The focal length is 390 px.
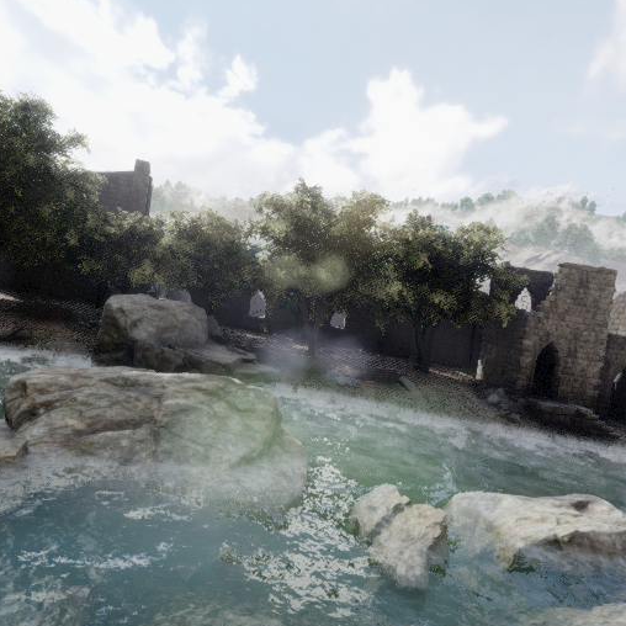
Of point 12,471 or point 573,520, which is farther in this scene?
point 573,520

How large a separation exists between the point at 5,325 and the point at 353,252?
2001 cm

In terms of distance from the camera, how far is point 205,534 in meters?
9.88

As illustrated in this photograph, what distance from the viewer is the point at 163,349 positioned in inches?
731

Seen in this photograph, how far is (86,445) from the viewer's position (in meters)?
9.98

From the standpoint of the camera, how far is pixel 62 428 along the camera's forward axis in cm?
1019

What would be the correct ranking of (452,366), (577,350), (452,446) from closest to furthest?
(452,446) → (577,350) → (452,366)

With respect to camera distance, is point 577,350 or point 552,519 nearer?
point 552,519

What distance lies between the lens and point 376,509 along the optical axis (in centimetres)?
1067

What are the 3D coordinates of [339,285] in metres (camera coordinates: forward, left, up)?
(25.03, -1.69, 1.74)

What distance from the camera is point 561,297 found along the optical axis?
28097mm

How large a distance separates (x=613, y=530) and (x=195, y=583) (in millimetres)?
11196

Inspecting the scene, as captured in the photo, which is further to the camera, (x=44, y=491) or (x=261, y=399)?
(x=261, y=399)

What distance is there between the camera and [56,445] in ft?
32.2

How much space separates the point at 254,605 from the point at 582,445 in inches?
928

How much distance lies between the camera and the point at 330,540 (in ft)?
36.0

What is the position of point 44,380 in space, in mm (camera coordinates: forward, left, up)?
(11097, 7558, -1902)

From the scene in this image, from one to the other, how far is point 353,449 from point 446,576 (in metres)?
7.99

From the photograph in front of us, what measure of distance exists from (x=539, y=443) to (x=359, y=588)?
18050mm

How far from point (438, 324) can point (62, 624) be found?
27.6 m

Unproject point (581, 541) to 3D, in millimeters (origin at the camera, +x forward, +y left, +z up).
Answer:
(10439, -7033, -6002)

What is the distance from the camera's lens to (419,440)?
19.8m

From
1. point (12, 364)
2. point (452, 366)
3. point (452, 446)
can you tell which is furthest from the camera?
point (452, 366)
